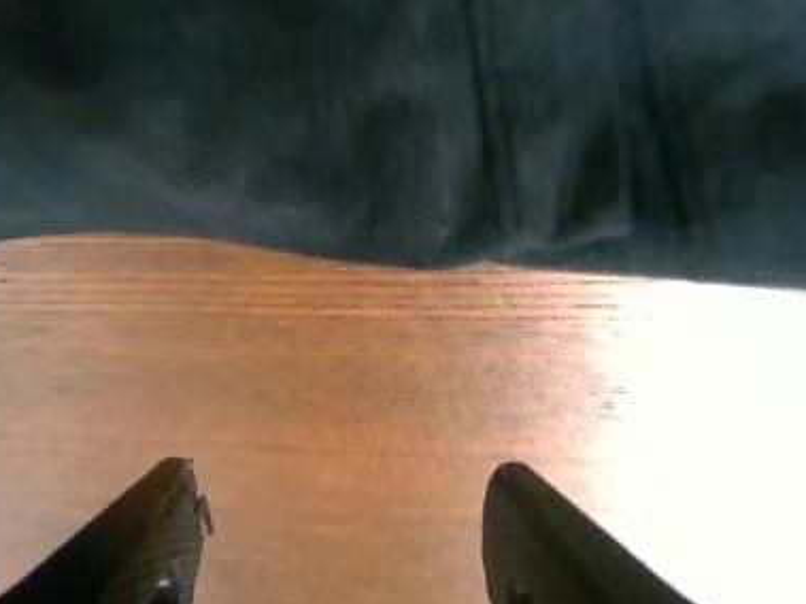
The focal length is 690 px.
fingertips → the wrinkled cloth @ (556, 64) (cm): 8.3
